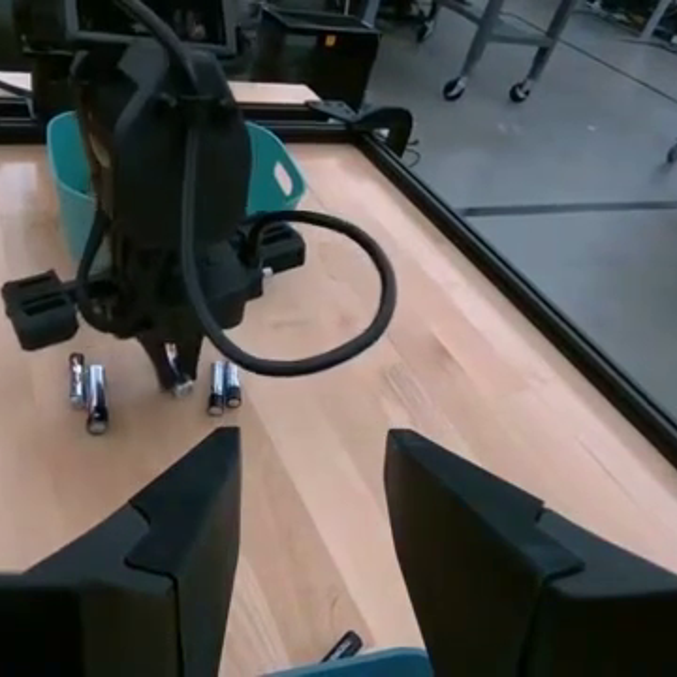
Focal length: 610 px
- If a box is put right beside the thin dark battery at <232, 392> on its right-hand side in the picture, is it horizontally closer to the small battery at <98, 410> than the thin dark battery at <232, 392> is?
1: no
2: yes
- 1
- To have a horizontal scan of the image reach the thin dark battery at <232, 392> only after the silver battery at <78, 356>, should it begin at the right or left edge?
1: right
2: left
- 2
